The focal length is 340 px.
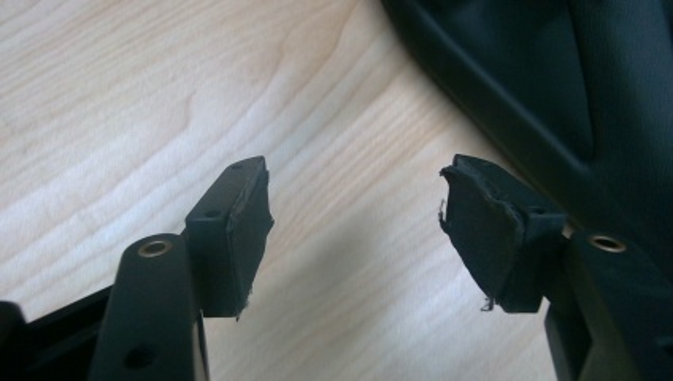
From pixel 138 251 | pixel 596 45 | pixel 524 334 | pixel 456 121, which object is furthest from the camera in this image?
pixel 456 121

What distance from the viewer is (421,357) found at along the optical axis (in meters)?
0.136

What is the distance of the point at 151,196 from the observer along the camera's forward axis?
14.5 centimetres

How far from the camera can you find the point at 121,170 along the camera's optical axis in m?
0.147

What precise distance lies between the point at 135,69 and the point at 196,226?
0.405 feet

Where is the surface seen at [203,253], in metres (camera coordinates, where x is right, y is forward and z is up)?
(-0.029, 0.075, -0.014)

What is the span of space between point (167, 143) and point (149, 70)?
1.50 inches

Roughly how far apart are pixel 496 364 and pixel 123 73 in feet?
0.674

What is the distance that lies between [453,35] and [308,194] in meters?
0.094

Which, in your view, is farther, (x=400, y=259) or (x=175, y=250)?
(x=400, y=259)

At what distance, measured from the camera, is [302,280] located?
140mm

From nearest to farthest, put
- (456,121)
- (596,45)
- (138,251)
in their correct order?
(138,251) < (596,45) < (456,121)

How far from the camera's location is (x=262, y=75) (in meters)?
0.162

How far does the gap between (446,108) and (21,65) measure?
7.75 inches

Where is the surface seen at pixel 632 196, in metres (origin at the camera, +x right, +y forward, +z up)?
(0.109, 0.124, -0.002)

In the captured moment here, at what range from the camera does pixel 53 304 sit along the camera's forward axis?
0.132 m

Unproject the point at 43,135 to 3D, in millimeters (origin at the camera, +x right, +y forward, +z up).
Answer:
(-127, 148, 24)

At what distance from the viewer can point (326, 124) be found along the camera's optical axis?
0.518 feet

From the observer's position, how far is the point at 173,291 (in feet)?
0.200

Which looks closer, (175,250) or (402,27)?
(175,250)

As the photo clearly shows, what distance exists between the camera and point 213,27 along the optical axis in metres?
0.166

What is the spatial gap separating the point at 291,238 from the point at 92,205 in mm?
84
